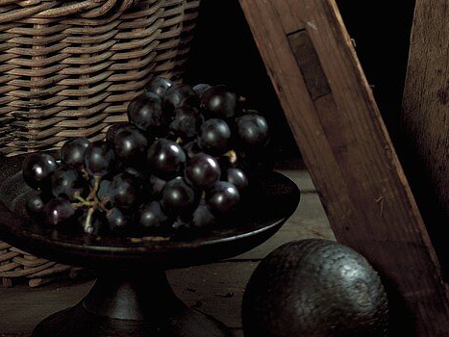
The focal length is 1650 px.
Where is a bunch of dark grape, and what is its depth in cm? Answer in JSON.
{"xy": [154, 166], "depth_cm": 118.7}
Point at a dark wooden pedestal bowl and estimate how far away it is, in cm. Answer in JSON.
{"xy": [129, 279], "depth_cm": 122.9}
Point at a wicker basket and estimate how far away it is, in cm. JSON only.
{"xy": [2, 38], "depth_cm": 130.1}
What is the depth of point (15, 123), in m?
1.331
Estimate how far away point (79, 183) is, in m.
1.200
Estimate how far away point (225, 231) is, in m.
1.173
